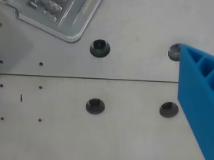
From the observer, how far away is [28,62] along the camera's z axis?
0.416 meters

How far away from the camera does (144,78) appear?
16.97 inches

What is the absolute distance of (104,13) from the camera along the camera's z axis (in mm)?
397

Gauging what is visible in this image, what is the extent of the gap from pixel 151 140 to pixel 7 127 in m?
0.142

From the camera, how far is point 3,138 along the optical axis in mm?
455

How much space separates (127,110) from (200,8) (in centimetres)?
11.9

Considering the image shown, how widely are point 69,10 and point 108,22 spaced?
0.146 feet

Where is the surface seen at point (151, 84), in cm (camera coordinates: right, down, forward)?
(4.1, 0.4, 43.4)

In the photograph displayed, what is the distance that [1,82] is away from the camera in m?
0.425

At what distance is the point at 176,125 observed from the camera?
45.6 cm

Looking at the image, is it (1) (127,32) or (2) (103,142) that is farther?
(2) (103,142)

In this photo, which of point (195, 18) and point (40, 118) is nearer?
point (195, 18)

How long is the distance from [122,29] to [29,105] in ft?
0.378

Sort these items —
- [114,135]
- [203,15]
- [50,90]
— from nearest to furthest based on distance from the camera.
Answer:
1. [203,15]
2. [50,90]
3. [114,135]

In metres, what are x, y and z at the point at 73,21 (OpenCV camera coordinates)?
(-0.028, -0.048, 0.376)

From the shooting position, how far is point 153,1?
0.394 metres

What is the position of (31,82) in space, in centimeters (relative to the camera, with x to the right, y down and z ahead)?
(-6.9, 0.2, 42.6)

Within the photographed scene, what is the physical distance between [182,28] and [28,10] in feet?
0.444

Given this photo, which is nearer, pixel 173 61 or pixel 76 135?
pixel 173 61

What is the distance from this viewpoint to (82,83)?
1.410 feet

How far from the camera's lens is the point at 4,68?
0.417 metres

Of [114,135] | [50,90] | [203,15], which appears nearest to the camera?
[203,15]

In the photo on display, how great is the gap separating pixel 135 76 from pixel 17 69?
10.9cm
